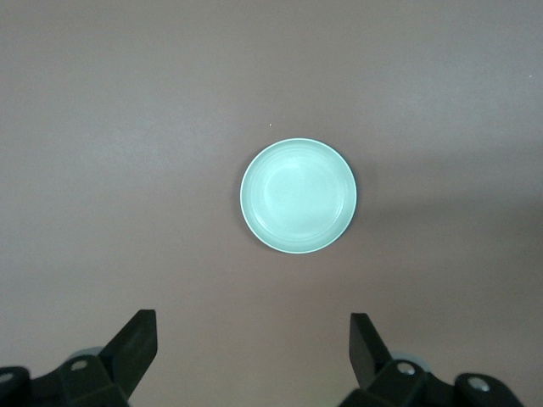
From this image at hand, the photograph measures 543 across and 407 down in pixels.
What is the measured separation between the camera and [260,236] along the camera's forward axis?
0.533m

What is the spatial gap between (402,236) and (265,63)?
351mm

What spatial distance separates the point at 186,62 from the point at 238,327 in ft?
1.464

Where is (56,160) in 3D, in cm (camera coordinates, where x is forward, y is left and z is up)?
(53.9, 35.9, 7.8)

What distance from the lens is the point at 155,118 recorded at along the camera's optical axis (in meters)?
0.522

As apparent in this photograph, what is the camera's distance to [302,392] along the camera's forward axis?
58.5 centimetres

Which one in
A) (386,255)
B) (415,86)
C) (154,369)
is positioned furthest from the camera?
(154,369)

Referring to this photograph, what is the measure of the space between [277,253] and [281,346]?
0.169 meters

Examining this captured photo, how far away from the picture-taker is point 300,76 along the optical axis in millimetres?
506

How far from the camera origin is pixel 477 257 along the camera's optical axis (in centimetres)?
53.9

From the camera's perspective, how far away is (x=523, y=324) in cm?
55.7

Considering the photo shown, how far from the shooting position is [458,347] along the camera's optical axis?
56.5 centimetres

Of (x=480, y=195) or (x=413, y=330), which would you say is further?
(x=413, y=330)

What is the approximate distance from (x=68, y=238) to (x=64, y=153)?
14.5cm

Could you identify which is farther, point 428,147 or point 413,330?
point 413,330

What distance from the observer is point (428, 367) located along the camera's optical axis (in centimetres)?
60.4

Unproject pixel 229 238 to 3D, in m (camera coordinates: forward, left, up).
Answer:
(0.552, 0.074, -0.051)

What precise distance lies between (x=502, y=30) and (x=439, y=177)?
0.757 ft

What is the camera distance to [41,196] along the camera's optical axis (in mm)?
549

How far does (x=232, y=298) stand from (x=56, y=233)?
321mm

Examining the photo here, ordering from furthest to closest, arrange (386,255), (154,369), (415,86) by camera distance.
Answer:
(154,369) → (386,255) → (415,86)

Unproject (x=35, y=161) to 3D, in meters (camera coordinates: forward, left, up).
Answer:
(0.541, 0.395, 0.077)
